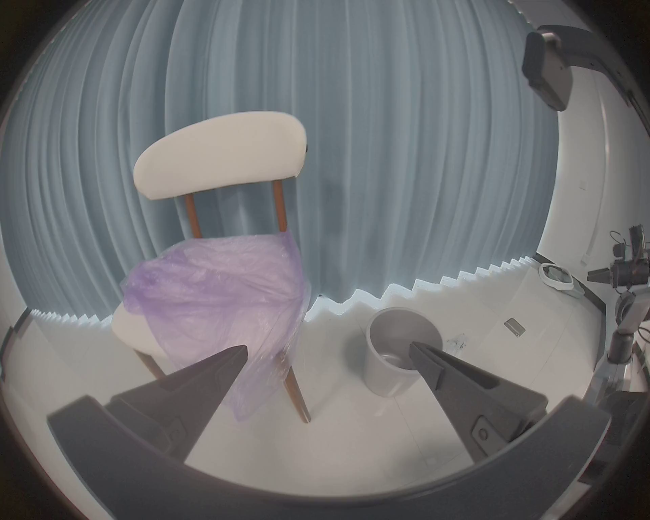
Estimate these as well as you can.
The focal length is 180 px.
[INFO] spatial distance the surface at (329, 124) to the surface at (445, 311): 41.4 inches.
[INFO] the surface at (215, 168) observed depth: 15.2 inches.
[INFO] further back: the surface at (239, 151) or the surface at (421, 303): The surface at (421, 303).
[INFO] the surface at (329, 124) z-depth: 21.7 inches.
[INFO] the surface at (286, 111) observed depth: 19.4 inches.
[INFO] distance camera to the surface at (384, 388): 17.9 inches.
